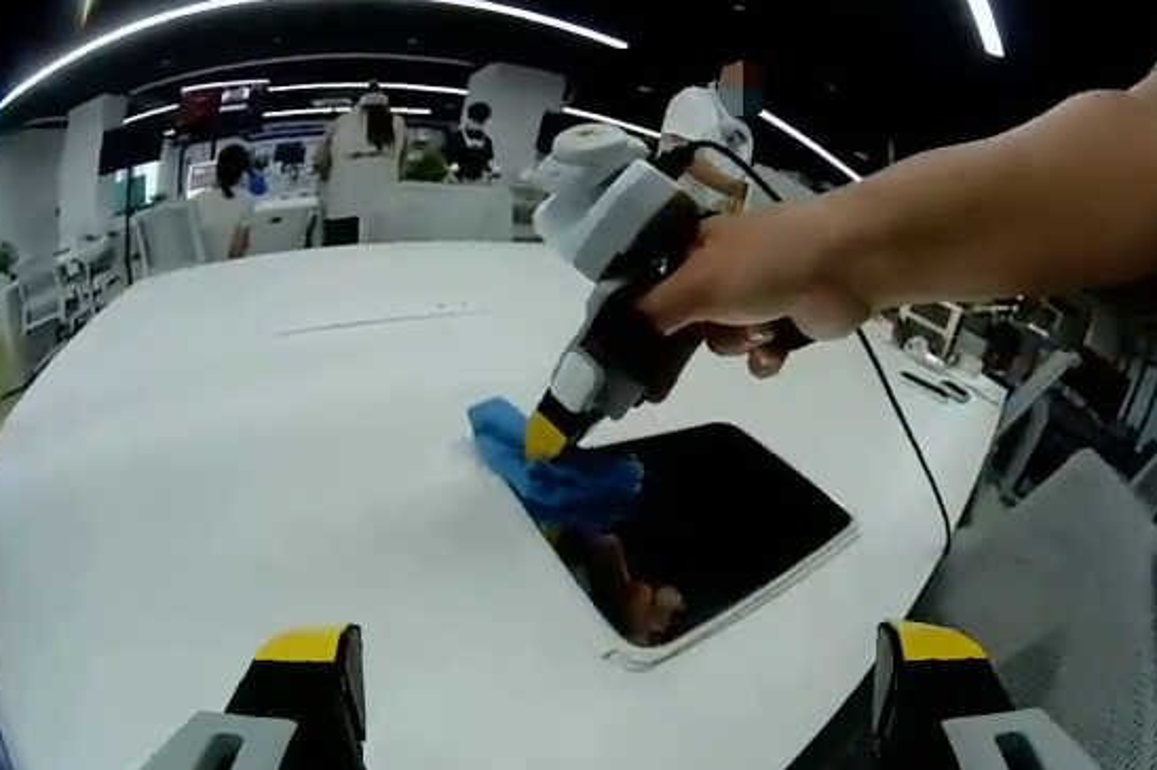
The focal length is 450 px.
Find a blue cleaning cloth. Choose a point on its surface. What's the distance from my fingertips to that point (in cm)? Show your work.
Where the fingertips would meet: pixel (602, 617), depth ≈ 12.4 cm
Blue cleaning cloth: pixel (585, 490), depth ≈ 28.0 cm
Forward = object depth - fingertip depth = 28.0 - 12.4 = 15.6 cm
Right of the fingertips ≈ -1.3 cm
Down from the fingertips ≈ -2.2 cm
Total distance = √(forward² + right² + down²) = √(15.6² + (-1.3)² + (-2.2)²) = 15.8 cm
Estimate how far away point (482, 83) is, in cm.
364.8
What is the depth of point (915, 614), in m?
0.262
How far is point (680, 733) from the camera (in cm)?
17.6
